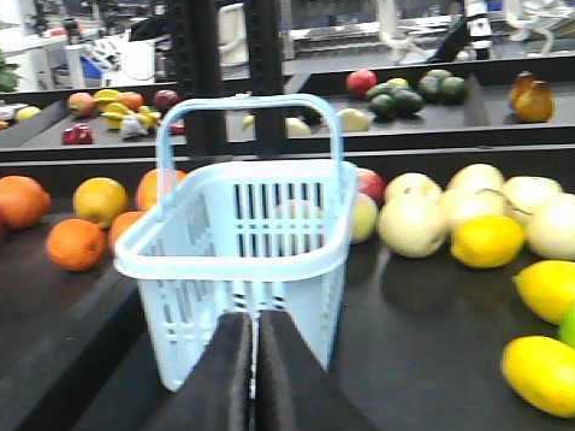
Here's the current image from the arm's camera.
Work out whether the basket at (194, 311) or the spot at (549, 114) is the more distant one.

spot at (549, 114)

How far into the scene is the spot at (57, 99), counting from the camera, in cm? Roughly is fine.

196

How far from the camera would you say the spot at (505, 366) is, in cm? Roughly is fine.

53

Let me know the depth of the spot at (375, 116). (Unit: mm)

1486

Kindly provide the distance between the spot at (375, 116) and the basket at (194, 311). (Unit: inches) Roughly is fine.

42

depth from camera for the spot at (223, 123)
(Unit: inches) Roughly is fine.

44

